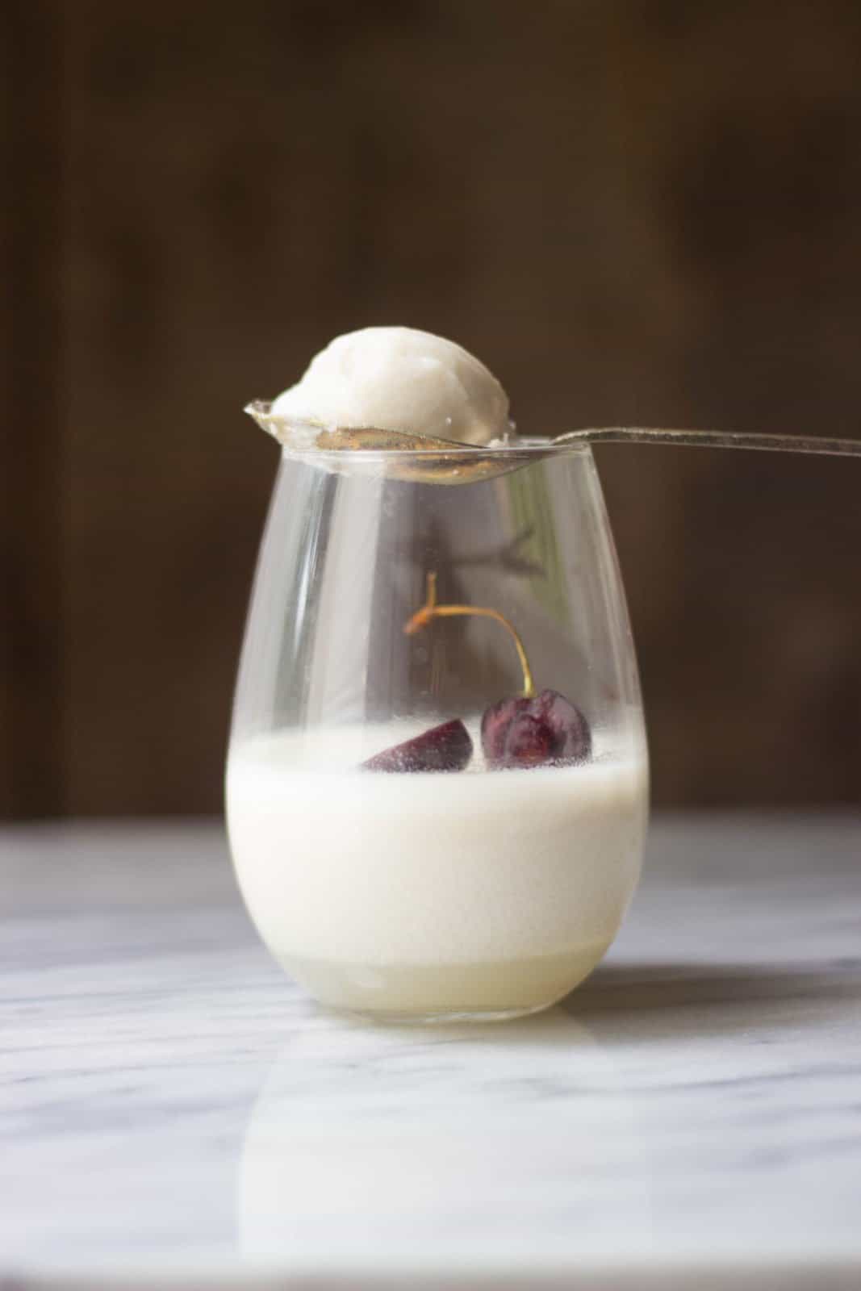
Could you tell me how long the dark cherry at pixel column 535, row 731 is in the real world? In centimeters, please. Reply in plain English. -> Probably 2.4 cm.
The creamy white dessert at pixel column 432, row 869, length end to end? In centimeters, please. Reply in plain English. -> around 9.0 cm
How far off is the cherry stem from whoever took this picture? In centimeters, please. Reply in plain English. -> It's about 59.8 cm away.
